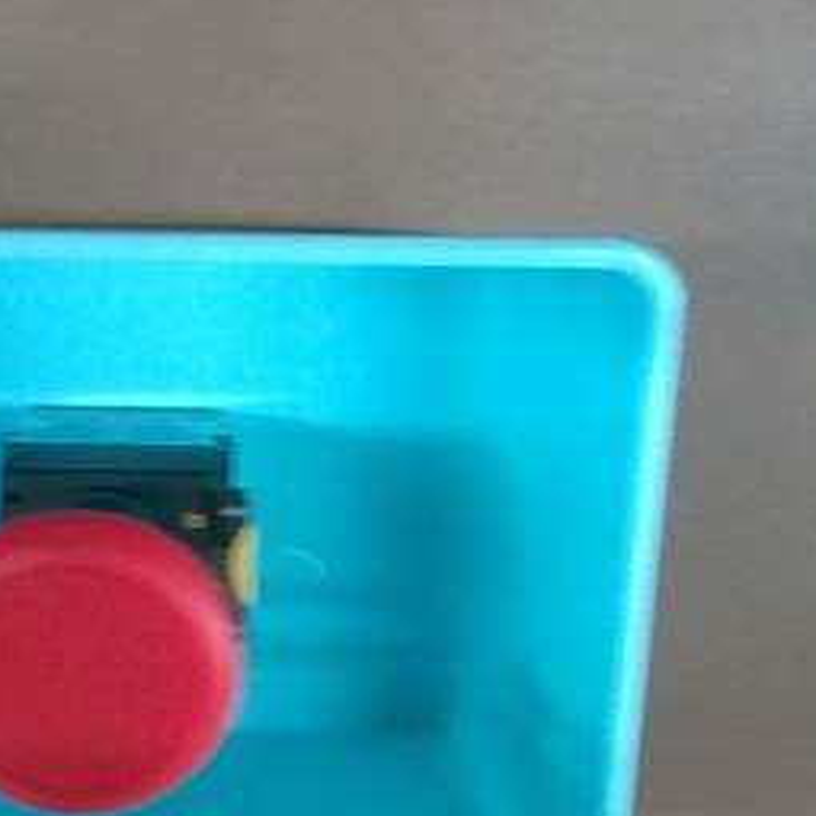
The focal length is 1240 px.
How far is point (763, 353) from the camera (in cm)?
21.9
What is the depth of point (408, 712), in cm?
23.4
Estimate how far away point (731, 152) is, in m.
0.21
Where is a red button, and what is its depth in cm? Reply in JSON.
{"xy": [75, 638], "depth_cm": 14.2}
